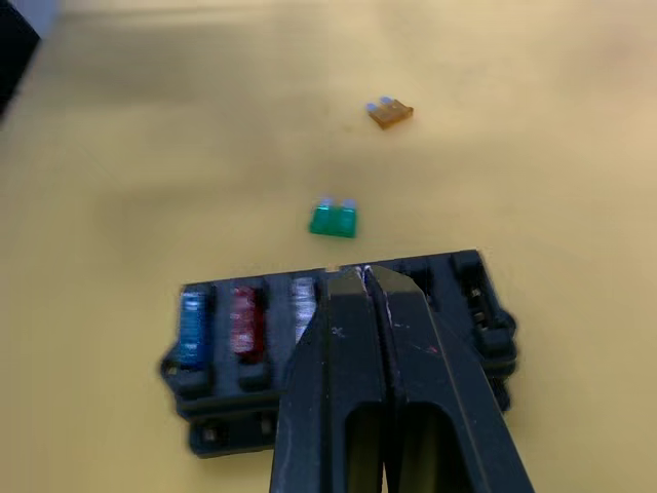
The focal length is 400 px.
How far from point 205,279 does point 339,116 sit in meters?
0.103

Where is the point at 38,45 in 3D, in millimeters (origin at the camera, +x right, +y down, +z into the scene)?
(-176, -119, 239)

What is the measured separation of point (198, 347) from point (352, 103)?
0.147 m

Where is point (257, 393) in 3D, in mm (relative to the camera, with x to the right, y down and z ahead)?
(-19, 38, 101)

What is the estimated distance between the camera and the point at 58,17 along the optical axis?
25.7cm

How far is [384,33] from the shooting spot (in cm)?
24.0

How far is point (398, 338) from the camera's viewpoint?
66mm

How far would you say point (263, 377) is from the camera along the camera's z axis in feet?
0.327

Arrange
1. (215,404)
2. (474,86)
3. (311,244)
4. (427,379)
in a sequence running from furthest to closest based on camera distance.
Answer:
(474,86) → (311,244) → (215,404) → (427,379)

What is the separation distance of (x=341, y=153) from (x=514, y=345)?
111 mm

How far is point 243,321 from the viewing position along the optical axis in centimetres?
10.6

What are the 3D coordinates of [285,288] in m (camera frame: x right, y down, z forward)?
(-0.013, 0.013, 0.119)

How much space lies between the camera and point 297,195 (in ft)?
0.557

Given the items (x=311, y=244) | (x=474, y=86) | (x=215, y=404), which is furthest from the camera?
(x=474, y=86)

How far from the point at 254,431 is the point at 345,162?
0.380 ft

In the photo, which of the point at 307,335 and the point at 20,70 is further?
the point at 20,70

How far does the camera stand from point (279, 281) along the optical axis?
0.121m

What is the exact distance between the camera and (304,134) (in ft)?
0.627

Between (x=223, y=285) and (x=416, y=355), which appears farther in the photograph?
(x=223, y=285)

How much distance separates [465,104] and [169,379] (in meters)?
0.182

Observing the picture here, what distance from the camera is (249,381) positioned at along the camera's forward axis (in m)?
0.100

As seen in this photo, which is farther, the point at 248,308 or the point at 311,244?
the point at 311,244
